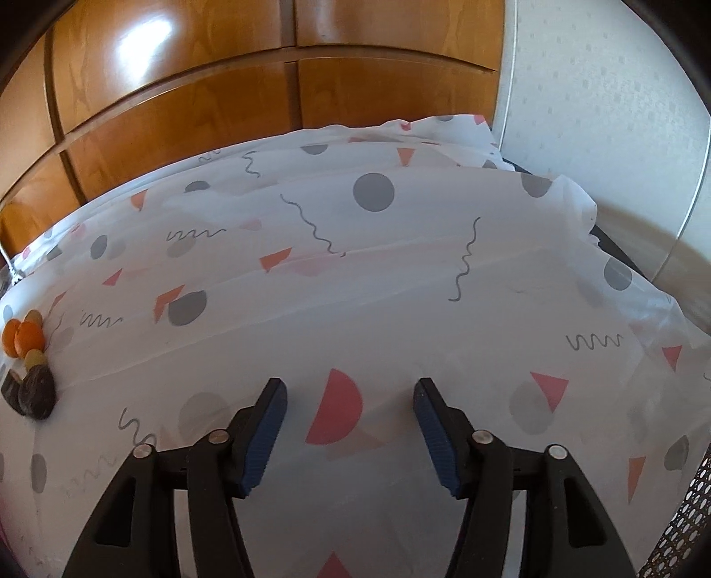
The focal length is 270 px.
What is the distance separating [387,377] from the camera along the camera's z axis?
129 mm

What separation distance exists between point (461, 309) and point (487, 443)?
0.10m

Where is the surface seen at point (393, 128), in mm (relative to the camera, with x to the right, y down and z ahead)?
(63, -257, 325)

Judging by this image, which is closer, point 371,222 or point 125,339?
point 125,339

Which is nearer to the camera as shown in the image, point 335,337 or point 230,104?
point 335,337

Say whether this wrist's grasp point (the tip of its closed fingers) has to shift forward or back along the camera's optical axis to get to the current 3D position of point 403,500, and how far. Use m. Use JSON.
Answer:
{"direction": "back", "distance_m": 0.039}

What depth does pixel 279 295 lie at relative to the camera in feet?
0.54

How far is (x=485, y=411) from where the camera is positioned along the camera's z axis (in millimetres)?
114

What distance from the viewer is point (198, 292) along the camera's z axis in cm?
16.8

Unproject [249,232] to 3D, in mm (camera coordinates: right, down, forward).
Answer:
(-83, -64, 213)

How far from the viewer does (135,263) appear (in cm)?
19.7

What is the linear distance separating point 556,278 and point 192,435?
0.871ft

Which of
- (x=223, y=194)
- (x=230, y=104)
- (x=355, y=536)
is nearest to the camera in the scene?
(x=355, y=536)

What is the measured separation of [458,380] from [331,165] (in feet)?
0.78

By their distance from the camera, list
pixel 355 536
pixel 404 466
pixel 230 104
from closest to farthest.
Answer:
pixel 355 536
pixel 404 466
pixel 230 104

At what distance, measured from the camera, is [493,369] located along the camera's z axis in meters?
0.13

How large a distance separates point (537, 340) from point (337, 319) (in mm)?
123

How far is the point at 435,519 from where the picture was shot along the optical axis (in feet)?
0.27

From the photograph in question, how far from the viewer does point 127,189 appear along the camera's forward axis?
276 mm

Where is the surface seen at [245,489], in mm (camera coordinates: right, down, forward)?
(-27, 46, 56)

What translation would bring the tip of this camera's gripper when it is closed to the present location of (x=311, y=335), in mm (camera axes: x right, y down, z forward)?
(-21, -23, 16)

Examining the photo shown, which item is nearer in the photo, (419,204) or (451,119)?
(419,204)

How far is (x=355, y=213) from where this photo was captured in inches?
8.03

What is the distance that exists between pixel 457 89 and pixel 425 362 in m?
0.48

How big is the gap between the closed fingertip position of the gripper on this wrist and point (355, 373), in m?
0.006

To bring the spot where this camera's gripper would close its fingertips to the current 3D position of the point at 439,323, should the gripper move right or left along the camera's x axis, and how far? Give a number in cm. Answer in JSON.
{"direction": "right", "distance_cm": 5.0}

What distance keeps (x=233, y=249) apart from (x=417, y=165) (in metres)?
0.22
